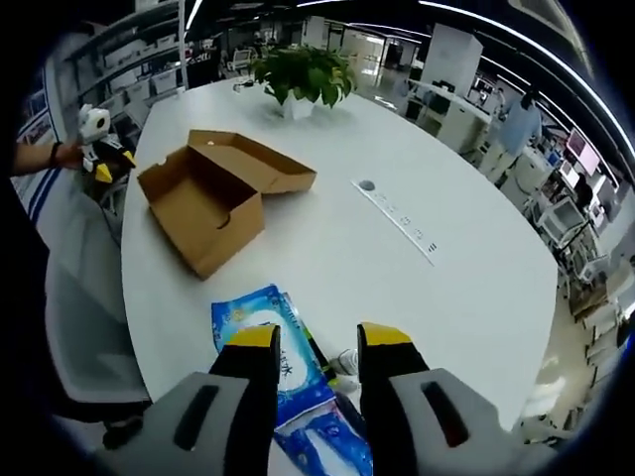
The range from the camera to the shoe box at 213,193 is 42.4 cm.
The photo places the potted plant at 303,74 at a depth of 52.2 cm.
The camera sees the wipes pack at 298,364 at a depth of 22.2 cm.
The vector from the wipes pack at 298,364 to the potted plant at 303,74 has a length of 73.3 cm.
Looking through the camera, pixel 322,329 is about 28.5 cm away.
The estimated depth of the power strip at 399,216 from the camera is 43.7 cm.
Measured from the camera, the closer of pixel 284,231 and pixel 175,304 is pixel 175,304.
